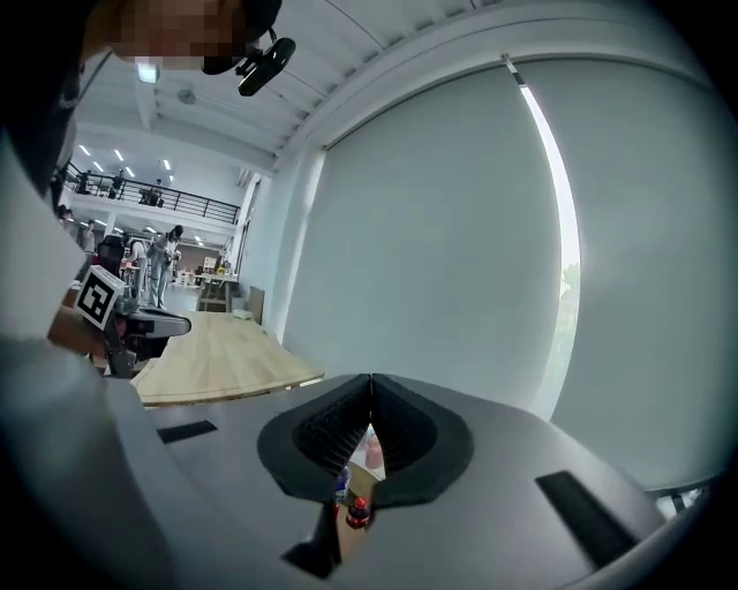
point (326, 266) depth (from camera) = 123.7 centimeters
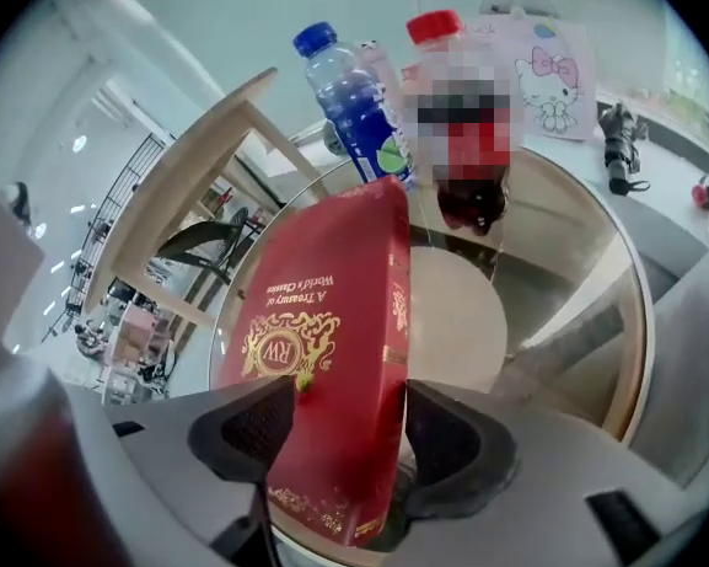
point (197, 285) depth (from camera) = 178.4 centimeters
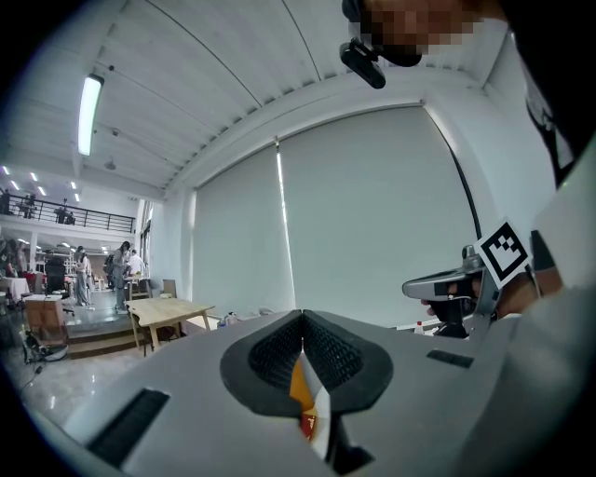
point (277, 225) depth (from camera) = 138.5 centimeters
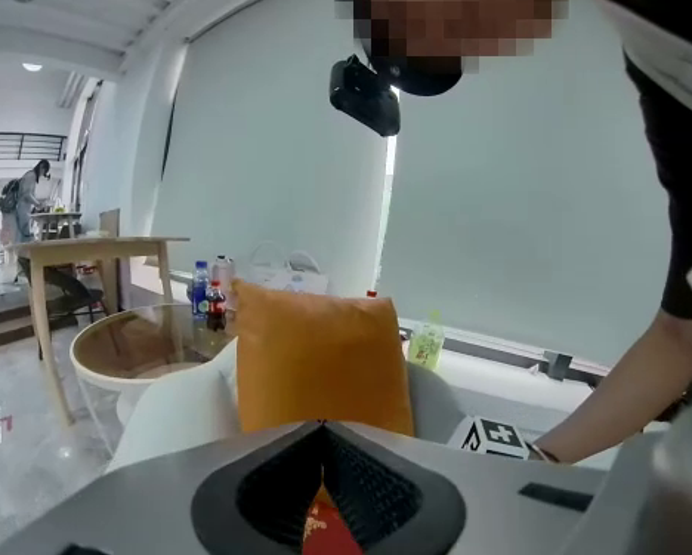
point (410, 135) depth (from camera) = 81.6 centimeters
